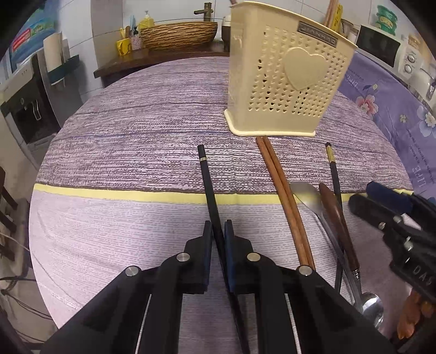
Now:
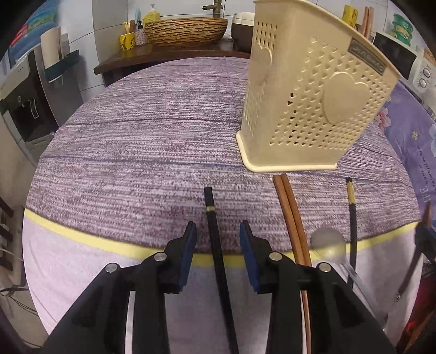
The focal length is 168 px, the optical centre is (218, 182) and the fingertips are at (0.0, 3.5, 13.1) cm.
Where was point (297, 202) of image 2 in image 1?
[278, 157]
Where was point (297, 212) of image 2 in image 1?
[278, 164]
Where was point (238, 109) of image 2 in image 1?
[225, 95]
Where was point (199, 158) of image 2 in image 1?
[193, 128]
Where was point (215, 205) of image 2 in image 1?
[207, 158]
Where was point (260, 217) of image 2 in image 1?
[245, 167]
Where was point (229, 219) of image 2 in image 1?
[218, 167]
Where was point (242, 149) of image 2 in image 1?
[229, 120]
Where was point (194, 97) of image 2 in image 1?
[188, 88]
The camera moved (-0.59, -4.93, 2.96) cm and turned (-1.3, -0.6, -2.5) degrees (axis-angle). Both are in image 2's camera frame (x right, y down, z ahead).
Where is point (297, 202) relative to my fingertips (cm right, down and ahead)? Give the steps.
Same point in image 1: (278, 157)
Lens distortion: too large to triangulate
Estimated depth: about 15.1 cm
Right of the camera: about 7.9 cm
Down from the camera: about 2.0 cm
From the fingertips = (right, down, depth) - fingertips = (7.9, 2.0, 15.1) - (0.0, 3.5, 13.1) = (7.9, -1.5, 2.0) cm
Between the fingers? no
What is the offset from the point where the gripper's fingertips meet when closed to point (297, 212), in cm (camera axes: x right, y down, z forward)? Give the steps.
Same point in image 1: (278, 164)
Lens distortion: too large to triangulate
Estimated depth: about 13.9 cm
Right of the camera: about 7.2 cm
Down from the camera: about 2.7 cm
From the fingertips = (right, down, depth) - fingertips = (7.2, 2.7, 13.9) - (0.0, 3.5, 13.1) = (7.2, -0.8, 0.8) cm
Between the fingers? no
